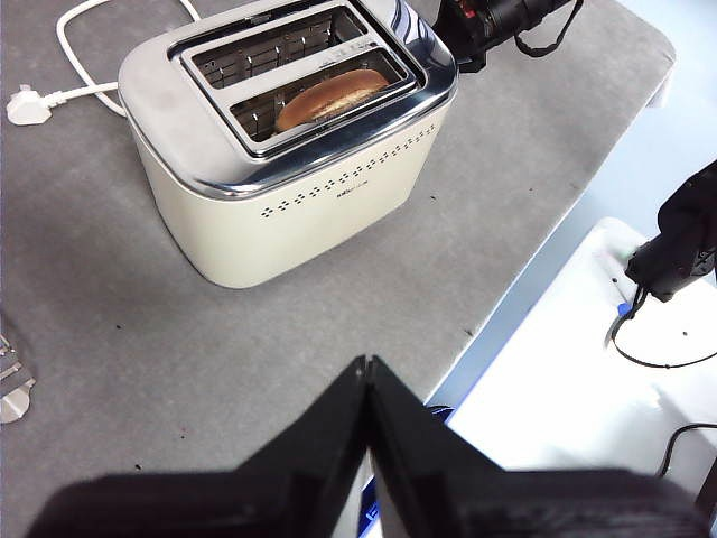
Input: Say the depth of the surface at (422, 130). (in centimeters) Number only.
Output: 42
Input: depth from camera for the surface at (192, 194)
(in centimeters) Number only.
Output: 34
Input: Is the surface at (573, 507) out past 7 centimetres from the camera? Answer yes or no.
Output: No.
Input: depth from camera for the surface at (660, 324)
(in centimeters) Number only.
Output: 56
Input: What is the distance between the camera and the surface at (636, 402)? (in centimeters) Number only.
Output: 52
